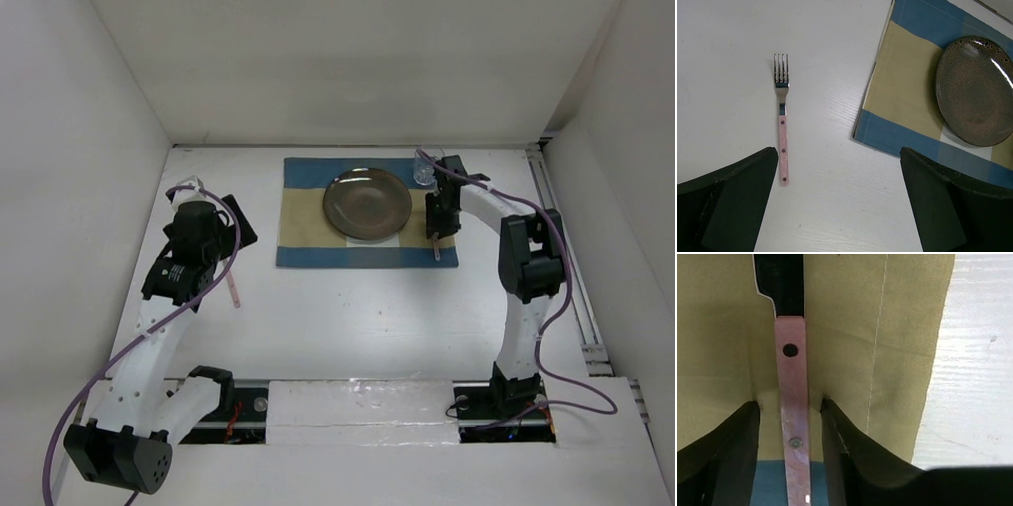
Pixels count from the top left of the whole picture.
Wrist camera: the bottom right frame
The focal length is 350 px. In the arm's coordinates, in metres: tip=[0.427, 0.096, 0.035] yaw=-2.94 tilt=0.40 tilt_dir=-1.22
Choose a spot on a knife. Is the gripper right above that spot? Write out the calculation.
Knife: at (790, 369)
Spot straight below the gripper: (790, 407)
Offset right in the image ≈ 0.001 m
Offset up in the image ≈ 0.020 m
Image right, in the arm's axes = (cos(yaw), sin(yaw)) = (cos(-2.94), sin(-2.94)) = (-0.980, -0.200)
Image up, in the arm's axes = (-sin(yaw), cos(yaw)) = (0.200, -0.980)
Move = offset right · image right + offset up · image up = 0.001 · (-0.980, -0.200) + 0.020 · (0.200, -0.980) = (0.003, -0.020) m
Target = tip + move = (0.427, 0.096) + (0.003, -0.020) = (0.430, 0.076) m
Length of the move = √(0.003² + (-0.020)²) = 0.02022 m
Lined up (within 0.02 m)? 0.02022 ≥ 0.02, so no
